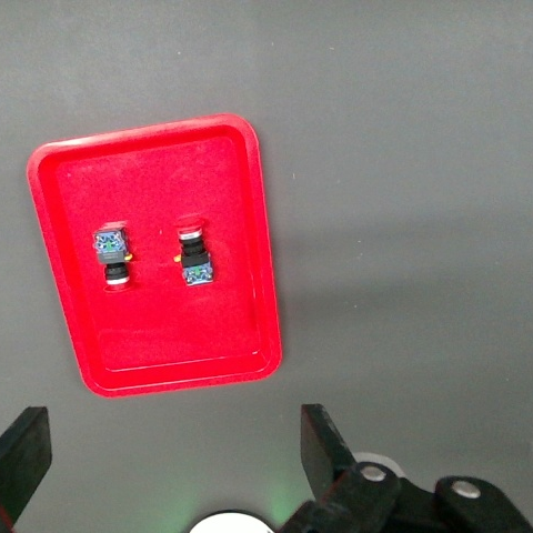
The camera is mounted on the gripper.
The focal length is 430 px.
Input: gripper axis vs the red tray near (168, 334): inside 2.9 cm?
(A) No (B) Yes
Output: A
Input: What's the approach-axis offset to the red tray from the fingertips?
(A) 41.0 cm (B) 82.2 cm
Output: A
